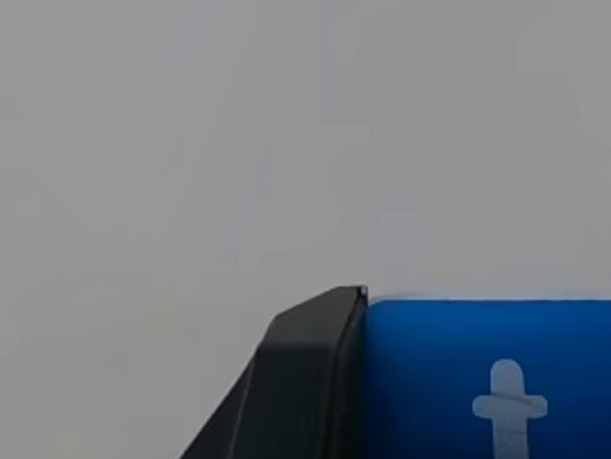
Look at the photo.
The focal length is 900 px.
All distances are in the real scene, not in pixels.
Q: Tell me how far it is between the spot at (x=509, y=312) and the spot at (x=571, y=457).
A: roughly 16 millimeters
Q: I want to know how far the spot at (x=473, y=455) is from the spot at (x=416, y=446).
A: roughly 6 millimeters
Q: camera to the spot at (x=530, y=451) distance pls
A: roughly 85 millimeters
Q: How far from the spot at (x=530, y=451) is the spot at (x=391, y=455)?
A: roughly 13 millimeters
Q: Work out how far the spot at (x=571, y=457) is from the camera's viewpoint.
A: roughly 84 millimeters
